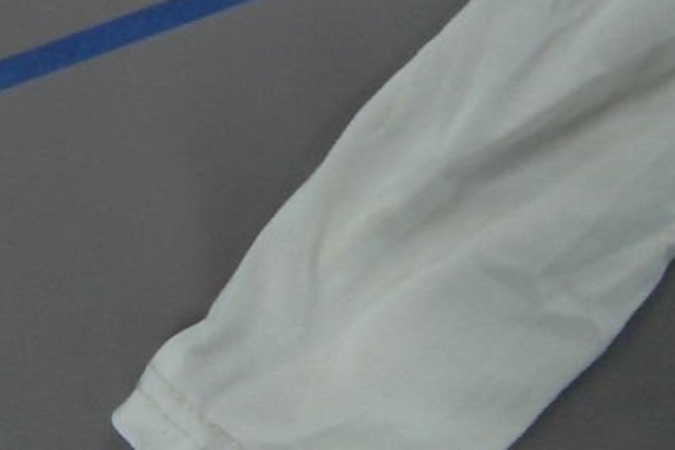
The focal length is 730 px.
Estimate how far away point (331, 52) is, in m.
0.230
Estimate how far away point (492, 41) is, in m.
0.223
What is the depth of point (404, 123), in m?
0.217
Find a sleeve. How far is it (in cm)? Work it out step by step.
Position in the image: (505, 201)
Opposite edges: (404, 67), (643, 301)
Apparent size = √((643 − 404)² + (301 − 67)²) = 334 px
Physical size ≈ 9.4 cm
Distance from the camera = focal length × physical size / apparent size = 730 × 9.4 / 334 = 20.5 cm
